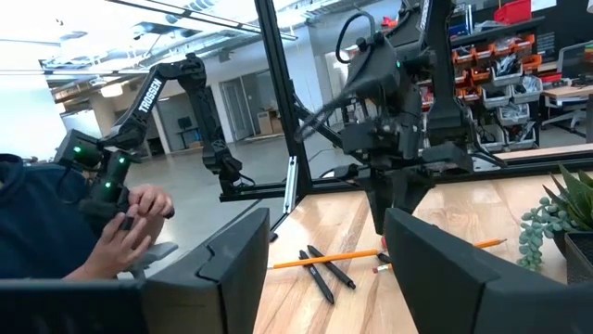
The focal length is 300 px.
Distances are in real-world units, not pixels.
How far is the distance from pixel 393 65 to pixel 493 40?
6.400ft

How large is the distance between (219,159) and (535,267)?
706 millimetres

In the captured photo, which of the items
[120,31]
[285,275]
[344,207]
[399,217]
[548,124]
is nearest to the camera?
[399,217]

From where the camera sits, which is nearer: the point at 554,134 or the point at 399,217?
the point at 399,217

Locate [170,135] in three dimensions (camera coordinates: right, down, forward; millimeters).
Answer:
(-1995, -501, 4691)

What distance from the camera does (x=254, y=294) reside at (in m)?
0.084

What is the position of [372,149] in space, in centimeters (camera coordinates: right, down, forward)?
(9.3, -2.2, 36.7)

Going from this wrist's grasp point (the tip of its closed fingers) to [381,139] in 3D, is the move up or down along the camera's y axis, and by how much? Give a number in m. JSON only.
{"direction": "up", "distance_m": 0.051}

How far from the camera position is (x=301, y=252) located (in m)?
0.493

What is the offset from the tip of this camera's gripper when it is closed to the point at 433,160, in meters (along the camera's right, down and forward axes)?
(0.138, -0.026, 0.217)

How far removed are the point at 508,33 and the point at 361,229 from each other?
6.293ft

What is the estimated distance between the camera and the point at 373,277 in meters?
0.399

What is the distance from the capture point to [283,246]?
1.782ft

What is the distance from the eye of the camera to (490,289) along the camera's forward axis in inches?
2.14

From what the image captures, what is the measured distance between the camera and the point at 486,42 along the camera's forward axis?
1.834 meters

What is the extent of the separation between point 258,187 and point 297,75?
4.181 meters

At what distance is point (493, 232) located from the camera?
43.4 cm

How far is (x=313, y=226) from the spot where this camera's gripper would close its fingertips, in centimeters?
49.2

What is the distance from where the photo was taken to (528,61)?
1.767 metres

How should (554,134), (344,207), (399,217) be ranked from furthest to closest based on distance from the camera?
(554,134) → (344,207) → (399,217)

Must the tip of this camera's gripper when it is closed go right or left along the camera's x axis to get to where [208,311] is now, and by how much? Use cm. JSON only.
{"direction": "left", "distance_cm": 2.7}

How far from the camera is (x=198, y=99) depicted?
767mm

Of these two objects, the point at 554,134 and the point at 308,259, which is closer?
the point at 308,259

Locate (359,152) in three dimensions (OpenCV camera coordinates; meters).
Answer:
(0.078, -0.019, 0.377)

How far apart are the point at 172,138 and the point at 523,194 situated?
4.830m

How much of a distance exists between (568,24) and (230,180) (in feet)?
13.201
